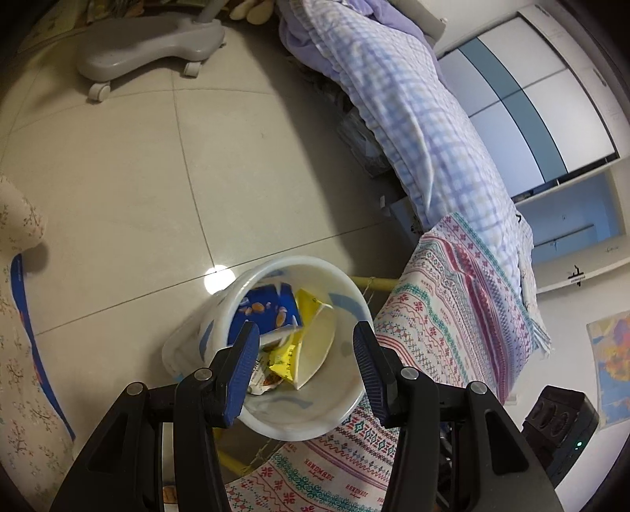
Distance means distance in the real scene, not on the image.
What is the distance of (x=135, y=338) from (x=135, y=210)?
0.262 metres

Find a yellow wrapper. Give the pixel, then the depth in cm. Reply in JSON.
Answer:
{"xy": [310, 305], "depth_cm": 29.6}

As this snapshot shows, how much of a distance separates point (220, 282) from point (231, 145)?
0.374 metres

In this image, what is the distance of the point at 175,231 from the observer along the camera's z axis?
0.453 metres

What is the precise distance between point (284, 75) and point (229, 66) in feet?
0.839

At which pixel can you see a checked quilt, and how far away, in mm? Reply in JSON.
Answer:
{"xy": [414, 110], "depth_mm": 482}

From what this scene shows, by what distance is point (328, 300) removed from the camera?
0.958ft

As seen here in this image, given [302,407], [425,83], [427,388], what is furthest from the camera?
[425,83]

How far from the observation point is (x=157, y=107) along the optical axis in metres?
0.464

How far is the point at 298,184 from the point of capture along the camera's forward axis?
67.5cm

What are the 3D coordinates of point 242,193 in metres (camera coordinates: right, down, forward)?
(-0.164, -0.178, 0.566)

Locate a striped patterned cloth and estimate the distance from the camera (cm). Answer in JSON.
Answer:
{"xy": [452, 307], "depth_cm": 38.3}

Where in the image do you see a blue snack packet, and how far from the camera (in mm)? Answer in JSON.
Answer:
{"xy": [259, 307], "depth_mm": 279}

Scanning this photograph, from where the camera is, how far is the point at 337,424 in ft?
0.695

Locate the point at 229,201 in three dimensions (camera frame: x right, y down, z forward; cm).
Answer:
(-18.7, -15.2, 54.1)

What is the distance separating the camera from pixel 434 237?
1.416 ft

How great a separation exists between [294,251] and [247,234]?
12.9 cm

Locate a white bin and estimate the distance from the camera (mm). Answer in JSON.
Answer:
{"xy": [299, 260], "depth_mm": 235}

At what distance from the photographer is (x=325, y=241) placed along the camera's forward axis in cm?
67.9

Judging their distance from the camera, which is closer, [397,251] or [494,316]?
[494,316]

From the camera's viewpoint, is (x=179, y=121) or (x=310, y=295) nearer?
(x=310, y=295)

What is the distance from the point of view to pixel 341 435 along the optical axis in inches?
8.41
